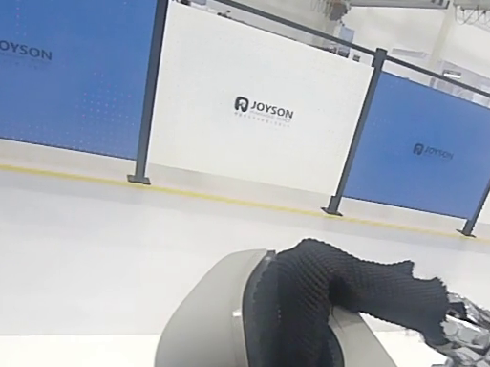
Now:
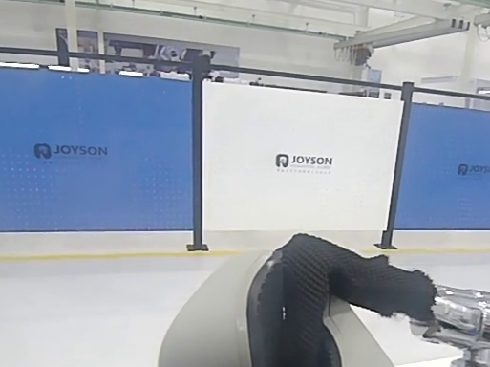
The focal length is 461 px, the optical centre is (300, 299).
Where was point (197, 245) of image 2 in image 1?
[138, 176]
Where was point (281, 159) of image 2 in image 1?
[240, 102]
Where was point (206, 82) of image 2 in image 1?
[172, 2]
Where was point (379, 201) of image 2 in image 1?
[333, 165]
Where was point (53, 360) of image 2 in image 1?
out of view
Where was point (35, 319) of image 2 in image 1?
out of view
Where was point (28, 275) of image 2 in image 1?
out of view
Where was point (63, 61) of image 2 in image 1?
out of view
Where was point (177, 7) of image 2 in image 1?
out of view
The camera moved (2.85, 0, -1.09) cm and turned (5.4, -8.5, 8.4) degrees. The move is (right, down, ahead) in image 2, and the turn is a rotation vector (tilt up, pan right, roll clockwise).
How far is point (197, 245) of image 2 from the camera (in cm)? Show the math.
In image 1: (138, 176)
Lens distortion: small
With the camera's turn undone = (138, 176) rotated by (-5.4, 8.5, -8.4) degrees = (202, 244)
Disparity in x = 202 - 197 = 5 px, too small to triangulate
Depth: about 329.9 cm
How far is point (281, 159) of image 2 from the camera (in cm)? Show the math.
In image 1: (240, 102)
Lens distortion: small
With the camera's turn undone = (240, 102) rotated by (-5.4, 8.5, -8.4) degrees = (286, 159)
Disparity in x = 286 - 281 = 5 px, too small to triangulate
Depth: about 314.0 cm
